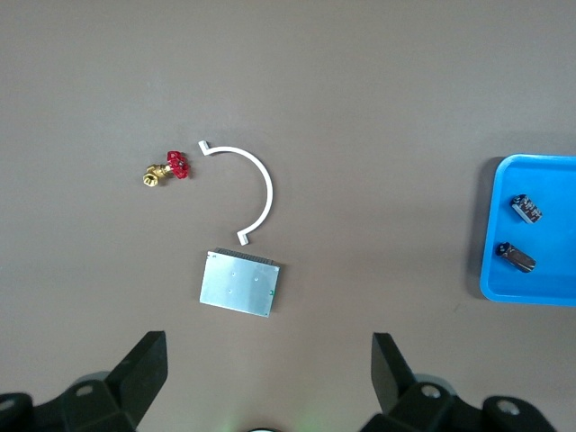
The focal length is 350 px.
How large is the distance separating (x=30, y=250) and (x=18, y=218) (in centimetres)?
6.5

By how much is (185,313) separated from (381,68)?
576 mm

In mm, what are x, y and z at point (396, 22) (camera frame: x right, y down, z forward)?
(179, -334, 587)

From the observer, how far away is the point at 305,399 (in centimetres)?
69.6

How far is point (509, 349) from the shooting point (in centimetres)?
66.9

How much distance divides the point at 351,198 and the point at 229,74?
308mm

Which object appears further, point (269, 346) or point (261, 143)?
point (269, 346)

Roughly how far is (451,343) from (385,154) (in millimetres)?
386

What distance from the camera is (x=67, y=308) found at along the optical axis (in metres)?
0.681

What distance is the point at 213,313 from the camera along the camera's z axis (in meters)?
0.675

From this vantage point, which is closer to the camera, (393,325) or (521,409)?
(521,409)

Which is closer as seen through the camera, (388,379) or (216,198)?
(388,379)

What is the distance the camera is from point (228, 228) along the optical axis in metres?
0.649

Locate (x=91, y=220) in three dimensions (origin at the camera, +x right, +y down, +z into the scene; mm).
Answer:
(-376, 0, 654)

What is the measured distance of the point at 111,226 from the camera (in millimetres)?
655

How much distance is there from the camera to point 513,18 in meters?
0.581

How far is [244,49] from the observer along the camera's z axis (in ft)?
1.971

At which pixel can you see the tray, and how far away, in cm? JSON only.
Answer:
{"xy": [554, 269], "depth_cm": 63.8}
